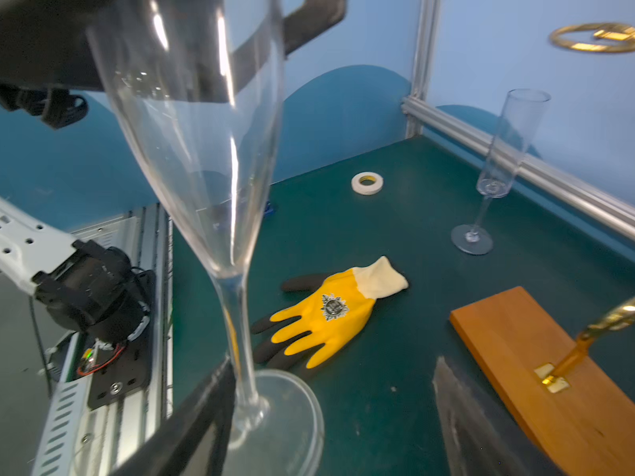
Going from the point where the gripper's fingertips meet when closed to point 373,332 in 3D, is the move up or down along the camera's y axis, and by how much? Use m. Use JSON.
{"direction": "down", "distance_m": 0.083}

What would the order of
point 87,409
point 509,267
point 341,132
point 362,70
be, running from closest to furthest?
1. point 87,409
2. point 509,267
3. point 362,70
4. point 341,132

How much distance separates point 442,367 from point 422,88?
2.596ft

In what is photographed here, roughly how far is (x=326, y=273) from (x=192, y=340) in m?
0.231

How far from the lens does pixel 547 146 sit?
498 millimetres

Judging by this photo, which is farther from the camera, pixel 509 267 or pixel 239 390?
pixel 509 267

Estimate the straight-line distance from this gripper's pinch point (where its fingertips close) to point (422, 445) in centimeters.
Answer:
29.2

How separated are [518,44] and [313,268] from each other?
1.836 ft

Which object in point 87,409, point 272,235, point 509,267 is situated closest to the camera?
point 87,409

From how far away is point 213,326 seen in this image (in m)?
0.434

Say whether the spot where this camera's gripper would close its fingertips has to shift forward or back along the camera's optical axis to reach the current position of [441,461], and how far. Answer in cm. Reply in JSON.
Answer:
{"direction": "forward", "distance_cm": 19.8}

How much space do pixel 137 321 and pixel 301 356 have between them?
0.843 feet

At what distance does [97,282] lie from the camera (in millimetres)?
343

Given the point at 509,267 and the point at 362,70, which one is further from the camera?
the point at 362,70

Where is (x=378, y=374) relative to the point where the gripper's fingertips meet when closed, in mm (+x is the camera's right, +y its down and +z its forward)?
(77, 122, 263)

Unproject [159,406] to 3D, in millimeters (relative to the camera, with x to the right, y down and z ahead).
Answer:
(-203, 202, 366)

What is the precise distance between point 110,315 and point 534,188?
2.533 ft

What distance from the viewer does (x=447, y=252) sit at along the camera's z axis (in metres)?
0.486

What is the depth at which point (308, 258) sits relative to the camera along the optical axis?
0.508 m

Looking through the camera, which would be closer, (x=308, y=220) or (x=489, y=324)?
(x=489, y=324)

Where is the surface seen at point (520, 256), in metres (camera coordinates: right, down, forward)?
(0.362, 0.030, 0.464)

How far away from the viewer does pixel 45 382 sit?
15.73 inches

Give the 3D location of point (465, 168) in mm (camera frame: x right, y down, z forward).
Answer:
(381, -167, 663)

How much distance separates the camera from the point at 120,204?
2.101 feet

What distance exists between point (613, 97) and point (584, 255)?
0.796 feet

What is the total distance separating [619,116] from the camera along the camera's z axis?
0.391 metres

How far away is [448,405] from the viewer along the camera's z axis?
3.45 inches
